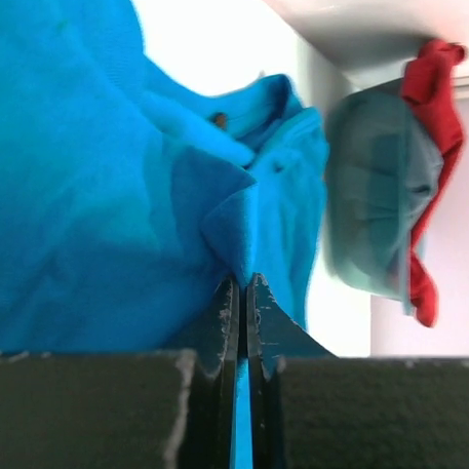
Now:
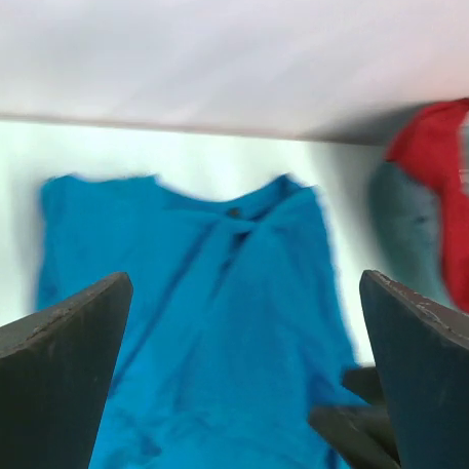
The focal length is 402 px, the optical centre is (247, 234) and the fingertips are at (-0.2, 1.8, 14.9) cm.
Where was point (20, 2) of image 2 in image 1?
out of view
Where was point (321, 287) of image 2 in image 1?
[296, 261]
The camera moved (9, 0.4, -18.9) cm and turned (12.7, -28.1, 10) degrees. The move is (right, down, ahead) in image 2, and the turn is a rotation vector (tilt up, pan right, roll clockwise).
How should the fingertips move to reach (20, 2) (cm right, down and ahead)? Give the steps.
Same point in image 1: out of view, so can't triangulate
Estimated depth ≈ 18.6 cm
Right of the camera ≈ -10.7 cm
Down from the camera ≈ -10.9 cm
Offset = (right, down, depth) - fingertips = (-10.7, -10.9, 18.6) - (-0.2, 1.8, 14.9) = (-10.5, -12.7, 3.7) cm
Between the fingers? no
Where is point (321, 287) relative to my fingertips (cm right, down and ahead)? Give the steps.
Same point in image 1: (296, 261)
Lens distortion: small
Without the rotation = (296, 261) rotated by (-12.7, 28.1, -10) degrees = (552, 339)
Parallax in x = 552 - 321 = 231 px
Pixels from centre = 552 - 247 = 305 px
Depth = (focal length · move right - pixels from centre · move ahead) / parallax = (402 · 9 - 305 · (-18.9)) / 231 = (3618 - (-5764.5)) / 231 = 9382.5 / 231 = 40.6 cm
Right of the camera = (x - centre x) · depth / focal length = (321 - 247) · 40.6 / 402 = 7.5 cm
Down from the camera = (y - centre y) · depth / focal length = (287 - 234) · 40.6 / 402 = 5.4 cm
Offset = (right, down, depth) - fingertips = (7.5, 5.4, 40.6) - (-0.2, 1.8, 14.9) = (7.7, 3.6, 25.7) cm
Between the fingers? no
